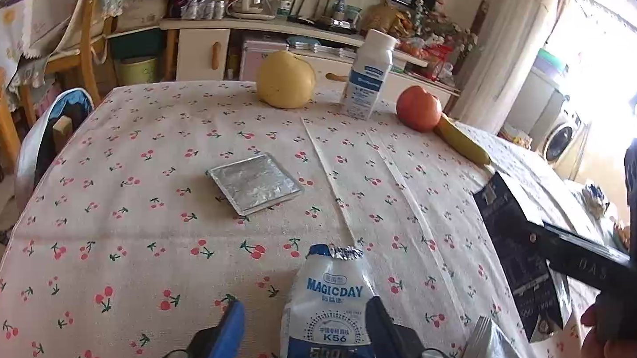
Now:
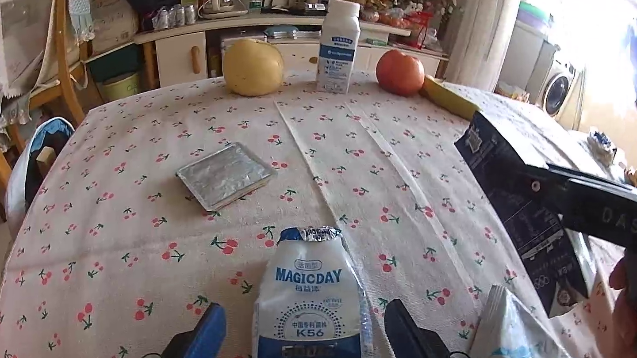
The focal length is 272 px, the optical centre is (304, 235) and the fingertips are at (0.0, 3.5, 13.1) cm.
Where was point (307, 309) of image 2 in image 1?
[333, 317]
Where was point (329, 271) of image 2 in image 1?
[352, 287]
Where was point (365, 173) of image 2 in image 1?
[381, 202]
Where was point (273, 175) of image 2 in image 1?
[301, 191]
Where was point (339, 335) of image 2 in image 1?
[359, 342]
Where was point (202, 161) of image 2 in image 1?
[234, 165]
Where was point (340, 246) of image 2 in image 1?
[362, 267]
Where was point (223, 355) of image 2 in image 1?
[248, 352]
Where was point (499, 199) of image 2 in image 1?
[502, 243]
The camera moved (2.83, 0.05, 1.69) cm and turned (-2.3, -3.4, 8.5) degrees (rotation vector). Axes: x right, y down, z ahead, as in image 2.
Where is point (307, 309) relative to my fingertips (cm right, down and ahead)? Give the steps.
Match in image 1: (333, 317)
Lens distortion: small
Corrected for the turn = (333, 317) rotated by (2.3, 3.4, -8.5) degrees = (360, 300)
Parallax in x = 360 - 307 = 53 px
Pixels from centre = 360 - 304 = 56 px
Depth = (focal length · move right - pixels from centre · move ahead) / parallax = (272 · 2.83 - 56 · 1.69) / 53 = (769.76 - 94.64) / 53 = 675.12 / 53 = 12.7 cm
Right of the camera = (x - centre x) · depth / focal length = (307 - 304) · 12.7 / 272 = 0.1 cm
Down from the camera = (y - centre y) · depth / focal length = (309 - 235) · 12.7 / 272 = 3.5 cm
Offset = (right, down, depth) - fingertips = (0.1, 3.5, 12.7) - (0.0, 3.5, 13.1) = (0.1, 0.0, -0.4) cm
Between the fingers? yes
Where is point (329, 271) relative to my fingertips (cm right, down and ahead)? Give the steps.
Match in image 1: (352, 287)
Lens distortion: small
Corrected for the turn = (352, 287) rotated by (2.3, 3.4, -8.5) degrees = (375, 268)
Parallax in x = 375 - 329 = 46 px
Pixels from centre = 375 - 304 = 71 px
Depth = (focal length · move right - pixels from centre · move ahead) / parallax = (272 · 2.83 - 71 · 1.69) / 46 = (769.76 - 119.99) / 46 = 649.77 / 46 = 14.1 cm
Right of the camera = (x - centre x) · depth / focal length = (329 - 304) · 14.1 / 272 = 1.3 cm
Down from the camera = (y - centre y) · depth / focal length = (271 - 235) · 14.1 / 272 = 1.9 cm
Offset = (right, down, depth) - fingertips = (1.3, 1.9, 14.1) - (0.0, 3.5, 13.1) = (1.3, -1.6, 1.0) cm
Between the fingers? maybe
